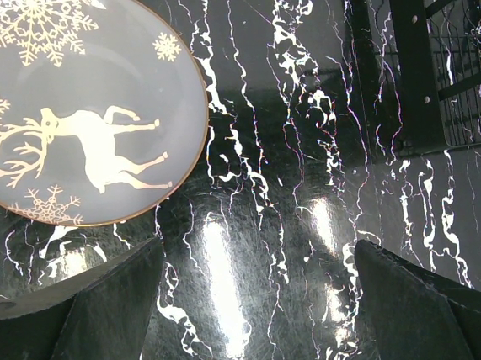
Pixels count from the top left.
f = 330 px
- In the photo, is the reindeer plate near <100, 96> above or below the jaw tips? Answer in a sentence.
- In the photo, the reindeer plate near <100, 96> is above the jaw tips.
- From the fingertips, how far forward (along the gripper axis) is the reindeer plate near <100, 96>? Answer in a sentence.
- The reindeer plate near <100, 96> lies ahead of the gripper tips, along the gripper axis, by 18.6 cm.
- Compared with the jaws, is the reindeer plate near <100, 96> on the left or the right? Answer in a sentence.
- Relative to the end effector, the reindeer plate near <100, 96> falls on the left.
